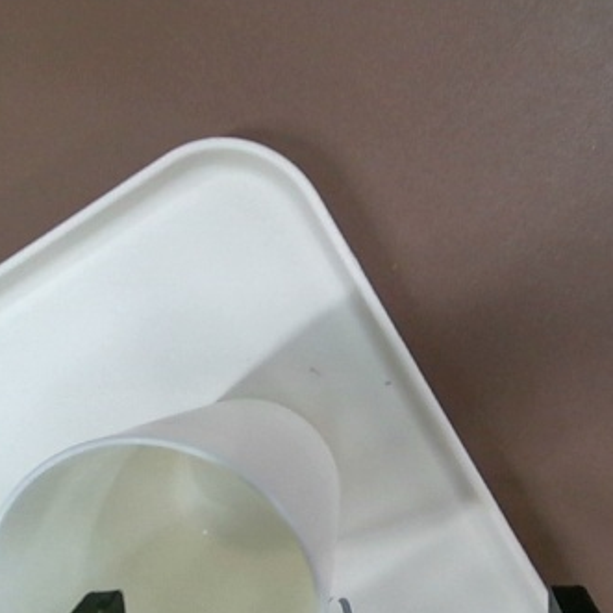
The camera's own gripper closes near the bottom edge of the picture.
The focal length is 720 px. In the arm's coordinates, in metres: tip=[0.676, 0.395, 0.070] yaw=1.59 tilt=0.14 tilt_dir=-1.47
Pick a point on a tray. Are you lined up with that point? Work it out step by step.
Tray: at (156, 300)
Where the gripper would land: (336, 599)
Offset right in the image ≈ -0.071 m
Offset up in the image ≈ 0.063 m
Image right, in the arm's axes = (cos(yaw), sin(yaw)) = (cos(1.59), sin(1.59)) = (-0.019, 1.000)
Image up, in the arm's axes = (-sin(yaw), cos(yaw)) = (-1.000, -0.019)
Move = offset right · image right + offset up · image up = -0.071 · (-0.019, 1.000) + 0.063 · (-1.000, -0.019) = (-0.062, -0.072) m
Target = tip + move = (0.676, 0.395) + (-0.062, -0.072) = (0.614, 0.323) m
Distance to move = √((-0.062)² + (-0.072)²) = 0.095 m
Lined up (within 0.02 m)? 0.095 ≥ 0.02, so no
